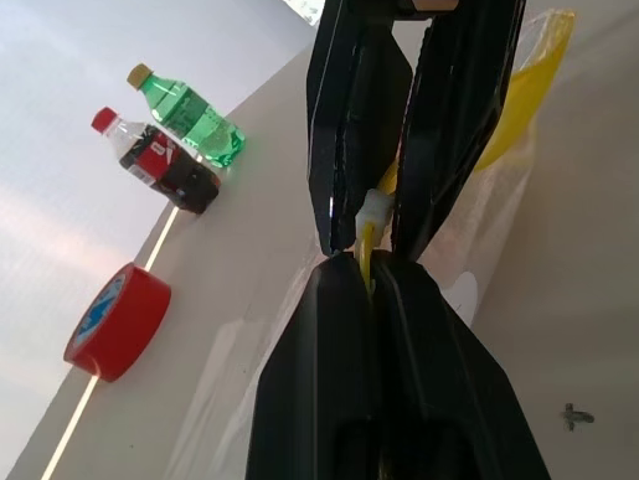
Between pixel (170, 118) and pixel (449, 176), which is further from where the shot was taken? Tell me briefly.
Pixel (170, 118), by depth.
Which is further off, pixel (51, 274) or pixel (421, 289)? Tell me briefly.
I'd go with pixel (51, 274).
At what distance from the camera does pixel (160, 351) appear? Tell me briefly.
Depth: 43.0 centimeters.
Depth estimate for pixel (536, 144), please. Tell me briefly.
The camera is 21.1 centimeters from pixel (536, 144).
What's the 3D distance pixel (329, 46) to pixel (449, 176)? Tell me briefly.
They're about 4.4 centimeters apart.
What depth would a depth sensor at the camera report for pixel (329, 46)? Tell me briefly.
I'd estimate 11.4 centimeters.
